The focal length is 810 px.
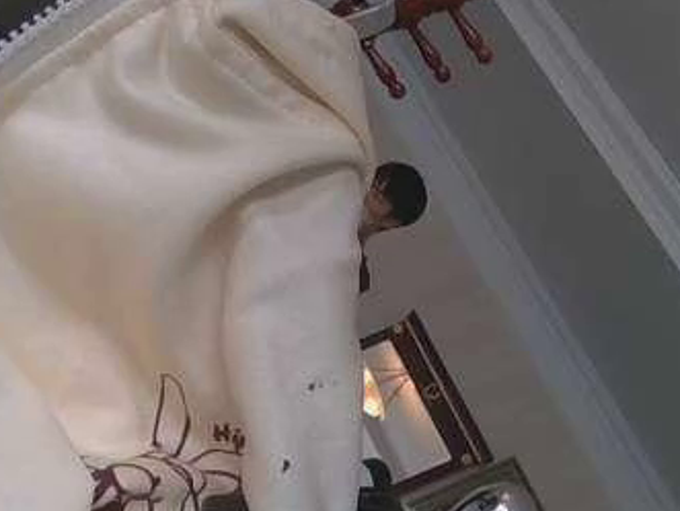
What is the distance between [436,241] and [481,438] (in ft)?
3.246

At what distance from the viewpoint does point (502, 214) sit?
155.46 inches

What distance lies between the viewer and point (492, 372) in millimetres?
3683

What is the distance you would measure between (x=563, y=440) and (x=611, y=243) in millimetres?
924

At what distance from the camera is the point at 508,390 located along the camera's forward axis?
364.7cm

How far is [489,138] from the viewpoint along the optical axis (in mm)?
3803

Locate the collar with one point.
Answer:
(296, 448)

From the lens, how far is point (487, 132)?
3799 mm

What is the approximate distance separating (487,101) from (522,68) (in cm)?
37.6

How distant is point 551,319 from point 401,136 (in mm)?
1186

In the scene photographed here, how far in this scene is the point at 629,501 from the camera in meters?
3.459

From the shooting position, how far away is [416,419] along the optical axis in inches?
138.40

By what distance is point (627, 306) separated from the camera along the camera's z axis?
10.663 feet

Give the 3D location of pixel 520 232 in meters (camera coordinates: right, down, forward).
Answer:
(0.829, -0.097, 3.860)

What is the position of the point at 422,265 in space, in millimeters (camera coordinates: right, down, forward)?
(383, 55, 3898)
